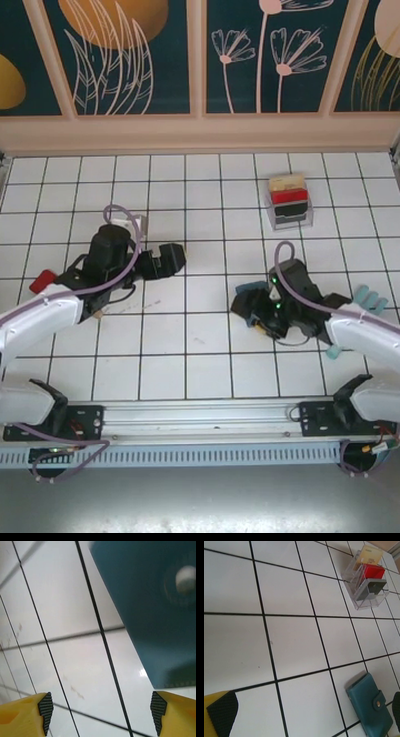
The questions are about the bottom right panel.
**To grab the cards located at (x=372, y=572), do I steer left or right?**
Right!

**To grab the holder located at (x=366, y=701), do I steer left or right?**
Right!

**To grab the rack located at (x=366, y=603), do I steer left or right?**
Right!

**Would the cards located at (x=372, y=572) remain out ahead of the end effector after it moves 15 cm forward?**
yep

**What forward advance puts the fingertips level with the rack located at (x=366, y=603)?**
It's 32.5 cm.

